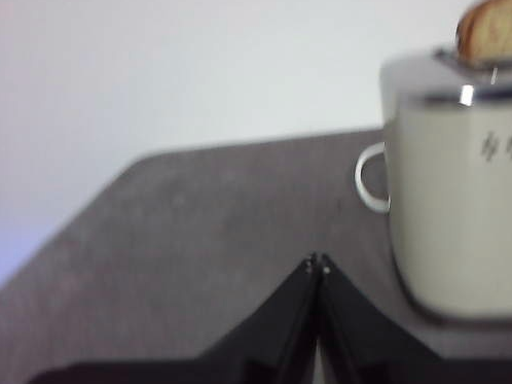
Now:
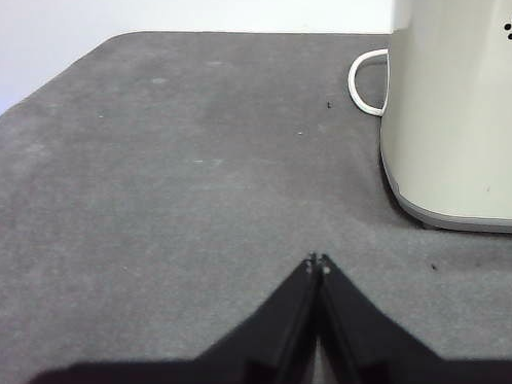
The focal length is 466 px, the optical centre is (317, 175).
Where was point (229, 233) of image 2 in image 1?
hidden
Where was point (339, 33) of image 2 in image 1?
[342, 131]
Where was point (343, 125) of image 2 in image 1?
[355, 225]
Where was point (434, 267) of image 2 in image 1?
hidden
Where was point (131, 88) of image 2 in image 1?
[154, 208]
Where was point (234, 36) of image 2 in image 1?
[246, 145]
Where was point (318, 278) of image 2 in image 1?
on the gripper
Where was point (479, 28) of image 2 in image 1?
[460, 149]
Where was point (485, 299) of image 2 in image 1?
out of view
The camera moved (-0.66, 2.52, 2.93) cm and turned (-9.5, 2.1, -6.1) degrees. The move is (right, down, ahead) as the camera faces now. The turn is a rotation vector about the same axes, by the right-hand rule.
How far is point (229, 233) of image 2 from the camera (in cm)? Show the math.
Match in image 1: hidden, so can't triangulate
Depth by eye ≈ 34.3 cm
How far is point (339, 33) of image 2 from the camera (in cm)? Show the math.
Match in image 1: (342, 131)
Lens distortion: small
Without the rotation = (342, 131) rotated by (9.5, -2.1, 6.1) degrees = (334, 53)
Disparity in y = 53 − 33 = 20 px
Pixels from centre = 53 − 175 = -122 px
Depth = (focal length × move down − pixels from centre × move ahead) / disparity = (466 × 2.52 − (-122) × 2.93) / 20 = (1174.32 − (-357.46)) / 20 = 1531.78 / 20 = 76.6 cm
